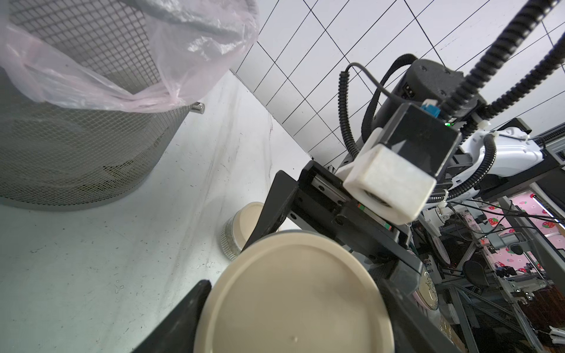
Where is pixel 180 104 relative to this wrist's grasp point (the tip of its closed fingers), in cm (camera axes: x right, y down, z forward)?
(-8.0, -9.9, 4.6)

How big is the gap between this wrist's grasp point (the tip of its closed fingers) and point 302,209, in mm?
96

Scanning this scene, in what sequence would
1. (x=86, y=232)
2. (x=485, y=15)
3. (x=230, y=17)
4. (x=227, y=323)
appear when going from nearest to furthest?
(x=227, y=323)
(x=230, y=17)
(x=86, y=232)
(x=485, y=15)

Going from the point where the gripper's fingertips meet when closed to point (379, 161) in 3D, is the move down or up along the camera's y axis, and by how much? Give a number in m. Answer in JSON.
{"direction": "up", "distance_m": 0.057}

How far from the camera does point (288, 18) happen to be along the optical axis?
1.826 feet

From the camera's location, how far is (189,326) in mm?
78

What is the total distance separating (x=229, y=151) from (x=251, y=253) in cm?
39.4

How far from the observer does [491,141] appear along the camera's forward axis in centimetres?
27.0

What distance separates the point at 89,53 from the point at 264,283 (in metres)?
0.129

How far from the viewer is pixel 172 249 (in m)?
0.284

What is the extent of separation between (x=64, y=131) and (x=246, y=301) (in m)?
0.179

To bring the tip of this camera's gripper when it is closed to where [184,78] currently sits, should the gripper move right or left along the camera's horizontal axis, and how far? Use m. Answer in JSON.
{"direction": "left", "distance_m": 0.069}

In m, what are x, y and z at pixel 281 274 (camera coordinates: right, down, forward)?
(-0.005, 0.040, 0.087)

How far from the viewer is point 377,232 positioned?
0.154 metres

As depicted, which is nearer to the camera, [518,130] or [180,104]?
[180,104]

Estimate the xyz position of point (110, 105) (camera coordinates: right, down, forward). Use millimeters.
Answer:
(-103, -38, 112)

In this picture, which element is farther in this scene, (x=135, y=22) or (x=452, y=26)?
(x=452, y=26)

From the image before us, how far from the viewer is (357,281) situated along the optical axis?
0.283 feet

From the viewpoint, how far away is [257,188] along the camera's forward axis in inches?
17.96

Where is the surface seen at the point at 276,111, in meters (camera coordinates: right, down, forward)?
(-0.057, -0.220, 0.712)

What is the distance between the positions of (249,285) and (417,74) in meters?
0.183

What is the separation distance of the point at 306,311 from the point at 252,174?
15.58 inches

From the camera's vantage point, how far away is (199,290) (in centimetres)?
8.7

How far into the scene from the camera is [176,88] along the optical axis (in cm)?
13.0

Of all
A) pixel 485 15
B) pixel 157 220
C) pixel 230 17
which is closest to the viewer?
pixel 230 17

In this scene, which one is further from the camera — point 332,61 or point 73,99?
point 332,61

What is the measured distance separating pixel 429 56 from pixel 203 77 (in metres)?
0.593
